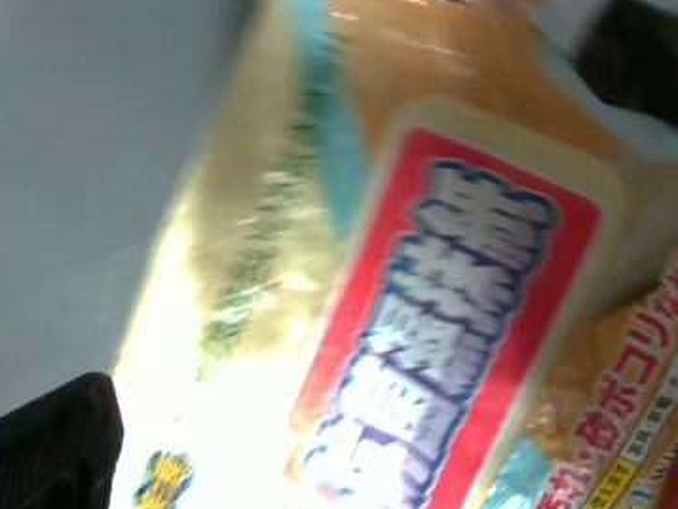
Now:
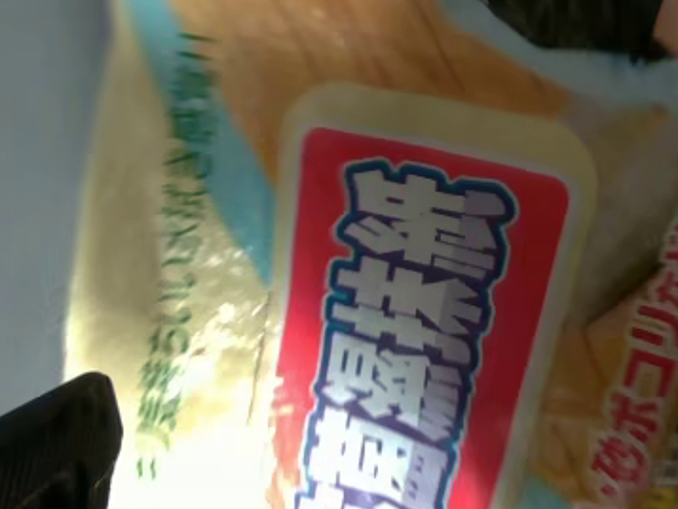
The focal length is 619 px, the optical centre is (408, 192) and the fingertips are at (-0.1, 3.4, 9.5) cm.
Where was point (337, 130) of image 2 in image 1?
[432, 131]
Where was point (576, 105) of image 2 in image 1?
[621, 151]
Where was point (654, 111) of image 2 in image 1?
out of view
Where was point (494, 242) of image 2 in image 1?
[535, 243]
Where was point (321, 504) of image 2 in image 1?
[342, 433]
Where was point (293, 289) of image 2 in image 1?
[364, 251]
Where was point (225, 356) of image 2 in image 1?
[292, 295]
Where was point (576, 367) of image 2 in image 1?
[579, 352]
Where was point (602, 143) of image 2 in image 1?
[636, 183]
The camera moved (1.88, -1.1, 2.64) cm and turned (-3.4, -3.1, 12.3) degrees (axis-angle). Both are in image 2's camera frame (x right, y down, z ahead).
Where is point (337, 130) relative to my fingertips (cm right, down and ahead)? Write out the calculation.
In image 1: (432, 131)
Lens distortion: small
Without the rotation = (432, 131) rotated by (3.4, 3.1, -12.3) degrees = (448, 86)
Shift in x = 448 - 337 = 111 px
Pixels from centre = 448 - 408 = 40 px
Depth = (focal length * move right - pixels from centre * move ahead) / shift = (619 * 1.88 - 40 * 2.64) / 111 = (1163.72 - 105.6) / 111 = 1058.12 / 111 = 9.5 cm
Right of the camera = (x - centre x) * depth / focal length = (337 - 408) * 9.5 / 619 = -1.1 cm
Down from the camera = (y - centre y) * depth / focal length = (130 - 192) * 9.5 / 619 = -1.0 cm
From the fingertips = (right, down, depth) - fingertips = (-1.1, -1.0, 9.5) - (-0.1, 3.4, 9.5) = (-1.0, -4.4, 0.0) cm
Between the fingers? no
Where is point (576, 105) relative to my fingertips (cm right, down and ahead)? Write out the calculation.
In image 1: (621, 151)
Lens distortion: small
Without the rotation = (621, 151) rotated by (3.4, 3.1, -12.3) degrees = (643, 64)
Shift in x = 643 - 576 = 67 px
Pixels from centre = 643 - 408 = 235 px
Depth = (focal length * move right - pixels from centre * move ahead) / shift = (619 * 1.88 - 235 * 2.64) / 67 = (1163.72 - 620.4) / 67 = 543.32 / 67 = 8.1 cm
Right of the camera = (x - centre x) * depth / focal length = (576 - 408) * 8.1 / 619 = 2.2 cm
Down from the camera = (y - centre y) * depth / focal length = (105 - 192) * 8.1 / 619 = -1.1 cm
From the fingertips = (right, down, depth) - fingertips = (2.2, -1.1, 8.1) - (-0.1, 3.4, 9.5) = (2.3, -4.5, -1.4) cm
Between the fingers? no
